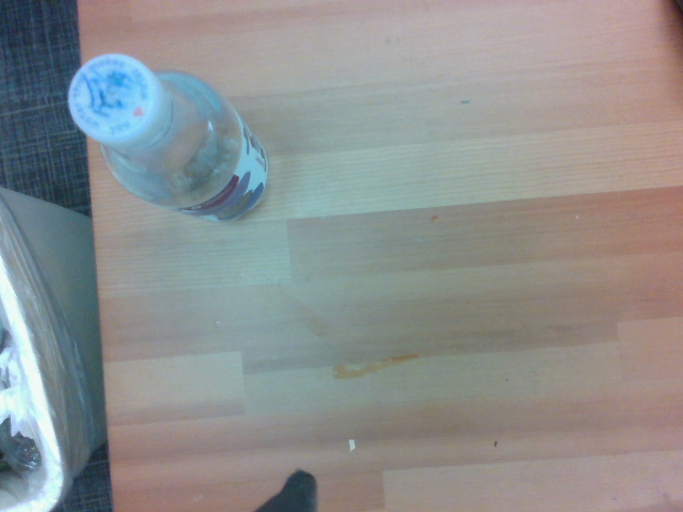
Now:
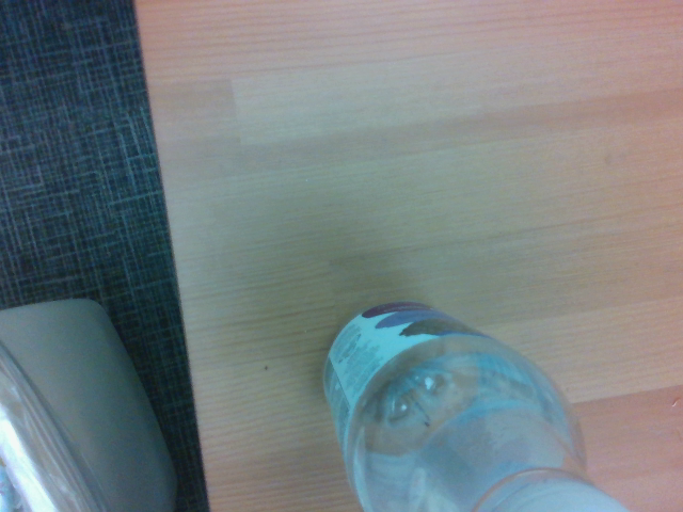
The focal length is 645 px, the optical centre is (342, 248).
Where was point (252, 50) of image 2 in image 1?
out of view
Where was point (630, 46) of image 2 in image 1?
out of view
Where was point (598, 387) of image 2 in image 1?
[325, 207]
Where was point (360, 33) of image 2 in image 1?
out of view
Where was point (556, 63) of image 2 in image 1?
out of view
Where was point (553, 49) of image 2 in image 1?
out of view
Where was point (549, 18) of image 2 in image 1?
out of view
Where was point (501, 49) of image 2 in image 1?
out of view
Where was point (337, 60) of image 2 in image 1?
out of view
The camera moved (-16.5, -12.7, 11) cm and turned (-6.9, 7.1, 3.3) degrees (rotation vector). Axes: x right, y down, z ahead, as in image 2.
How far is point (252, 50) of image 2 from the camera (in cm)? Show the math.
In image 1: out of view, so can't triangulate
Depth ≈ 24.5 cm
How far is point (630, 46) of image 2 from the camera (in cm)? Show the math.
In image 1: out of view, so can't triangulate
Depth ≈ 26.1 cm
